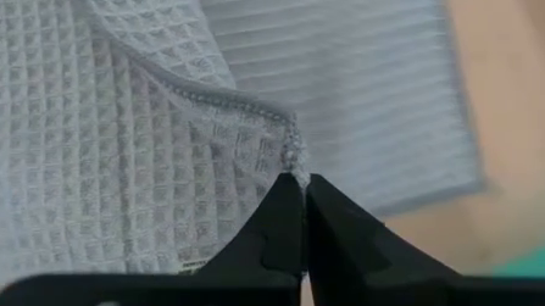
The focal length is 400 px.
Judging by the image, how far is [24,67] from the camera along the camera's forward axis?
0.16 meters

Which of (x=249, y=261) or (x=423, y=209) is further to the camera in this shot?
(x=423, y=209)

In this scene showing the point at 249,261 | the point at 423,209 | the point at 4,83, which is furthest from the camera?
the point at 423,209

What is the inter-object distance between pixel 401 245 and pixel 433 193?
0.430 feet

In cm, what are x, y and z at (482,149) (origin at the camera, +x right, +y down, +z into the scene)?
(9.9, -0.2, 19.1)

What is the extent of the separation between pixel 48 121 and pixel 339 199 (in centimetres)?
13.5

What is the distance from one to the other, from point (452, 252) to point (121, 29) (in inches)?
7.10

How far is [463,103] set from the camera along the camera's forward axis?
189mm

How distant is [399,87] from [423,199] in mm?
53

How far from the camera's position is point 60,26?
6.38 inches

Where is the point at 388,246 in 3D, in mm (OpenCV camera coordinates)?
(19, 16, 68)

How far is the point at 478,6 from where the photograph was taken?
18.8 cm

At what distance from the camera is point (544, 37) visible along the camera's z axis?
192mm

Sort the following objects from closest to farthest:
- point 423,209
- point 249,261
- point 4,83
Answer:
point 249,261 → point 4,83 → point 423,209

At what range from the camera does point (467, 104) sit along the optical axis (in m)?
0.19

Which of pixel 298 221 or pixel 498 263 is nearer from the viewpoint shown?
pixel 298 221

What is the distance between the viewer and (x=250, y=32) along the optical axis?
0.574 feet

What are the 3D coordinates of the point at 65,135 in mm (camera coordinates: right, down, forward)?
(-88, -7, 164)

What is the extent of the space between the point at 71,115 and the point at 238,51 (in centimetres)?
7.6

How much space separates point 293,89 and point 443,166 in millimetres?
79

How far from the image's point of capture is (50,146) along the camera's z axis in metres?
0.16

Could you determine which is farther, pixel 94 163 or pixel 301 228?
pixel 94 163

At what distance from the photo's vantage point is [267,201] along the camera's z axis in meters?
0.09
